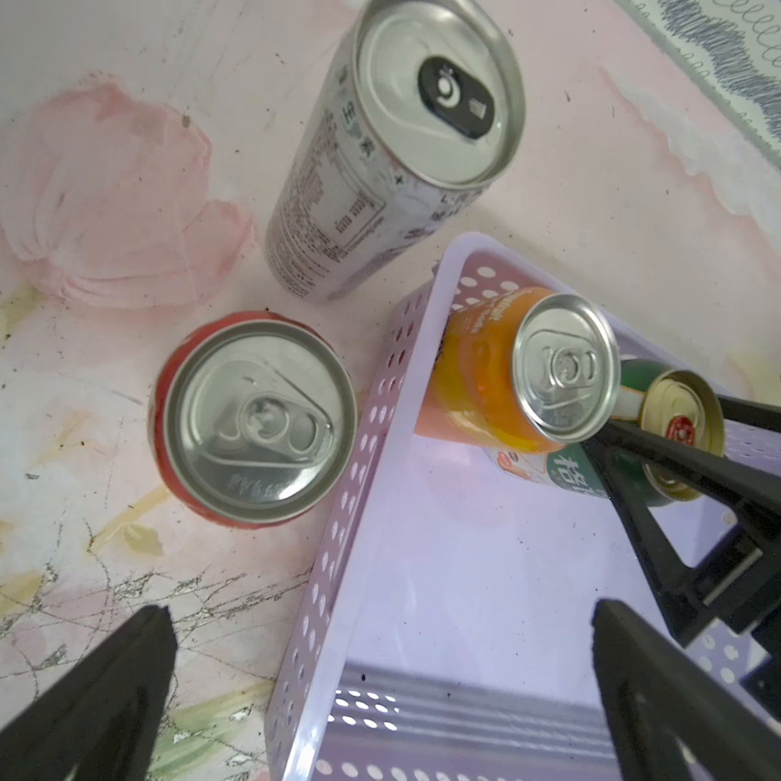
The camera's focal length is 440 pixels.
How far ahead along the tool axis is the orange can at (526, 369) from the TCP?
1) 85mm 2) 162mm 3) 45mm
1)

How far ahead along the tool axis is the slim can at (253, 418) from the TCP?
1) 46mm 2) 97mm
1)

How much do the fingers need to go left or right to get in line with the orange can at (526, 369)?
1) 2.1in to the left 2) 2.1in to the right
2)

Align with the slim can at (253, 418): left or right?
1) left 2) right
1)

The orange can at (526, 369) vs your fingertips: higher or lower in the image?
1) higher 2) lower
1)

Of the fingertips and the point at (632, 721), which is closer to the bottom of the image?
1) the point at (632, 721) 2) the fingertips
1)

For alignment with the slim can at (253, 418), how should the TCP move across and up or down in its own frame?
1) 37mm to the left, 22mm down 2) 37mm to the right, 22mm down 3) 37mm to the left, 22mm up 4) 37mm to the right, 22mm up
3)

